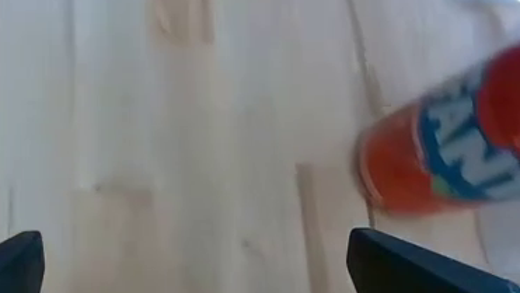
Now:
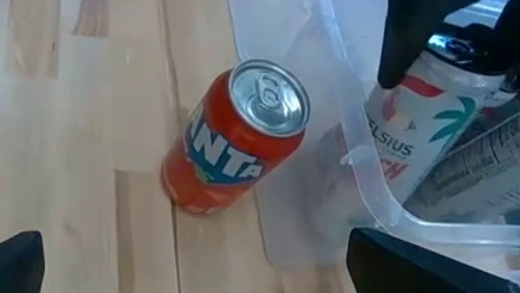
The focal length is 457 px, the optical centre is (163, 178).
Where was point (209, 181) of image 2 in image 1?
[451, 196]
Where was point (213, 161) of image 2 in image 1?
[475, 180]
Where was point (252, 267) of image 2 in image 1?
hidden
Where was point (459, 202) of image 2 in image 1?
out of view
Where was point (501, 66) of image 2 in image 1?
moved
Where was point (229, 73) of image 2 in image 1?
out of view
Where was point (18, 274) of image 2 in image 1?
on the gripper
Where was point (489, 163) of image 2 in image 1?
out of view
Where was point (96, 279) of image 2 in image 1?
out of view
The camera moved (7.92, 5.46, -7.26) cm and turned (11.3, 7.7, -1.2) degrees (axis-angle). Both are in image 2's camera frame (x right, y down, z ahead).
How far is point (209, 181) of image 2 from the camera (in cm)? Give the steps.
Match in image 1: (451, 196)
Lens distortion: small
With the camera's turn undone = (451, 196) rotated by (-11.3, -7.7, 1.2) degrees = (377, 289)
Disparity in x = 377 - 209 = 168 px
Pixels from centre = 377 - 163 = 214 px
Depth = (focal length * move right - pixels from centre * move ahead) / disparity = (457 * 7.92 - 214 * (-7.26)) / 168 = (3619.44 - (-1553.64)) / 168 = 5173.08 / 168 = 30.8 cm
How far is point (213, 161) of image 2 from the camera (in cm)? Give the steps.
Match in image 1: (475, 180)
Lens distortion: small
With the camera's turn undone = (475, 180) rotated by (-11.3, -7.7, 1.2) degrees = (396, 273)
Disparity in x = 396 - 213 = 183 px
Pixels from centre = 396 - 163 = 233 px
Depth = (focal length * move right - pixels from centre * move ahead) / disparity = (457 * 7.92 - 233 * (-7.26)) / 183 = (3619.44 - (-1691.58)) / 183 = 5311.02 / 183 = 29.0 cm
